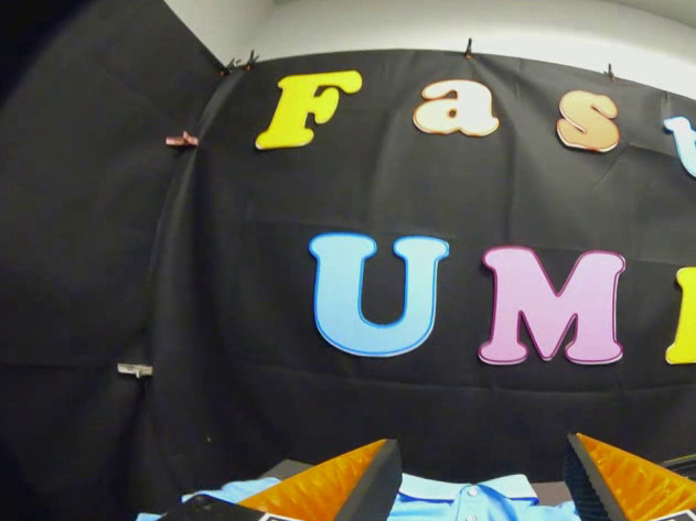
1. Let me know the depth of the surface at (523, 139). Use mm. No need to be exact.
Roughly 830 mm from the viewpoint.
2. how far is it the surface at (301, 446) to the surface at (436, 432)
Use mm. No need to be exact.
Somewhere around 346 mm.
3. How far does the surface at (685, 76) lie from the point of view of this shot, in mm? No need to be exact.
It's 748 mm away.
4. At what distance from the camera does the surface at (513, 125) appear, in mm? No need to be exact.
Its depth is about 846 mm.
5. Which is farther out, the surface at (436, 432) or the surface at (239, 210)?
My answer is the surface at (239, 210).
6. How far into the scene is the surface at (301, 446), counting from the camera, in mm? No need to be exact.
Roughly 798 mm.
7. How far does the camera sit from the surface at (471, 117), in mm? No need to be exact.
It's roughly 882 mm from the lens.
